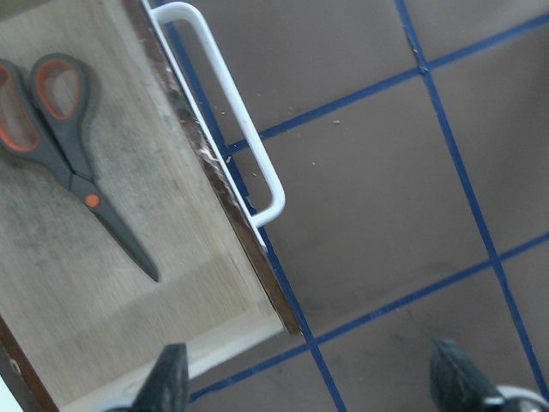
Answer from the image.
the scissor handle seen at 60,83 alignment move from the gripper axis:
left: 17.7 centimeters, then up: 13.6 centimeters
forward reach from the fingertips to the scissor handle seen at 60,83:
15.3 centimeters
